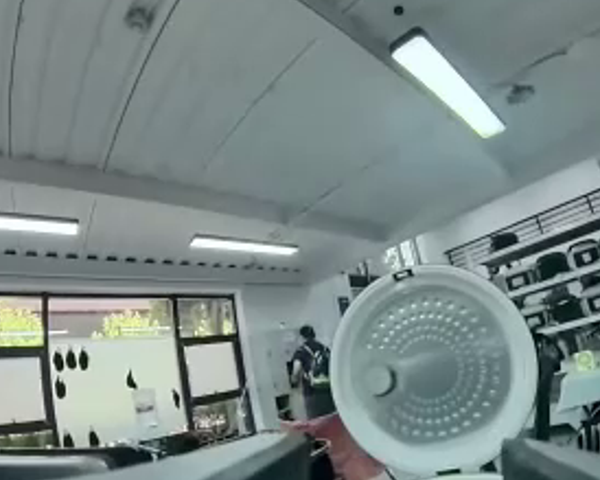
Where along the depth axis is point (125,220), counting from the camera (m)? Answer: 3.323m
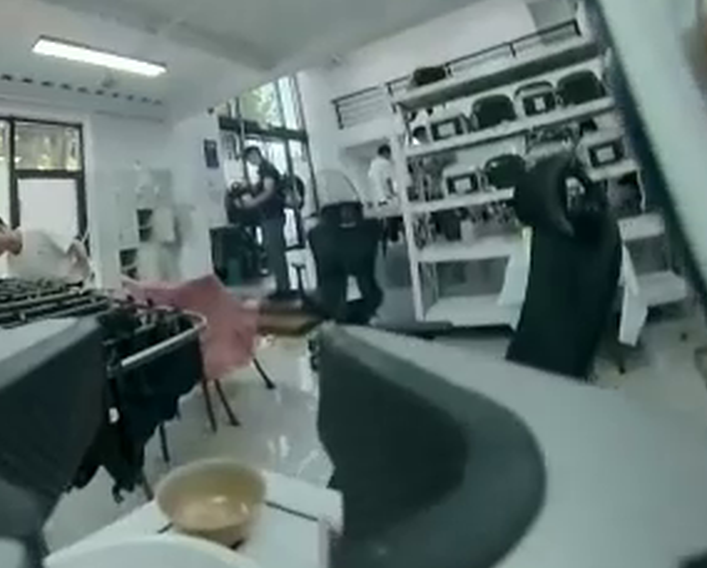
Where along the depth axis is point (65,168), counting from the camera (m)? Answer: 3.239m
